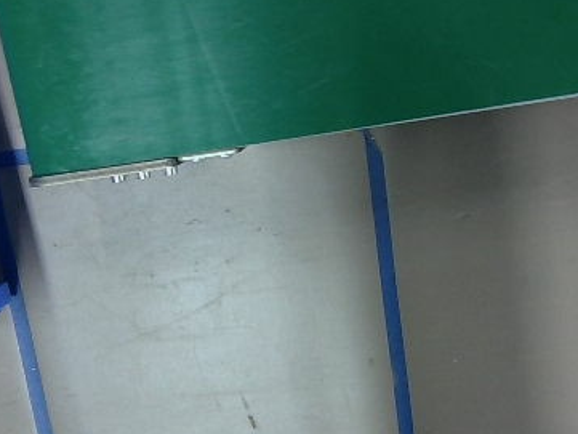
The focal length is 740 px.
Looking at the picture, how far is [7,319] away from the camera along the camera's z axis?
1.608 ft

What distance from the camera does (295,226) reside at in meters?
0.47

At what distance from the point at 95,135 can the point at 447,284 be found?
0.23 m

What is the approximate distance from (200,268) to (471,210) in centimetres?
17.7

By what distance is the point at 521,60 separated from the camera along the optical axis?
1.260 feet

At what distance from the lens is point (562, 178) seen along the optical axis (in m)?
0.46

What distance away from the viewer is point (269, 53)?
1.274 feet

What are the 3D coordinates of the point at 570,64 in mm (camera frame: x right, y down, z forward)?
(147, -80, 383)

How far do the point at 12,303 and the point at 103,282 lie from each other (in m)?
0.06

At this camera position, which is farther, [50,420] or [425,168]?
[50,420]

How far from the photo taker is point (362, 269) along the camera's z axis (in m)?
0.48

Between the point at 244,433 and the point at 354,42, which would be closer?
the point at 354,42

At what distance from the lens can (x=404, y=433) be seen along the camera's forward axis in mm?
494

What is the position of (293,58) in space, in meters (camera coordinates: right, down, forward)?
(0.003, -0.082, 0.388)

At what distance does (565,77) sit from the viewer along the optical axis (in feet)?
1.26

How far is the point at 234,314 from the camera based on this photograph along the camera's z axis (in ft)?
1.59

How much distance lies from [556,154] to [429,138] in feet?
0.26

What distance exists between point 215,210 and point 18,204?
12.3 cm

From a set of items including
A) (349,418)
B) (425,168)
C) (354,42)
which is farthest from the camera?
(349,418)

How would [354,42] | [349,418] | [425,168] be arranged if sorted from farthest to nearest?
[349,418], [425,168], [354,42]

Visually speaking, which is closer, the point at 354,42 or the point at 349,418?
the point at 354,42

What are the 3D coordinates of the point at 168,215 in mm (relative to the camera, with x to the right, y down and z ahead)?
(-76, -1, 475)

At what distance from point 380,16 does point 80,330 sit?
0.906 feet
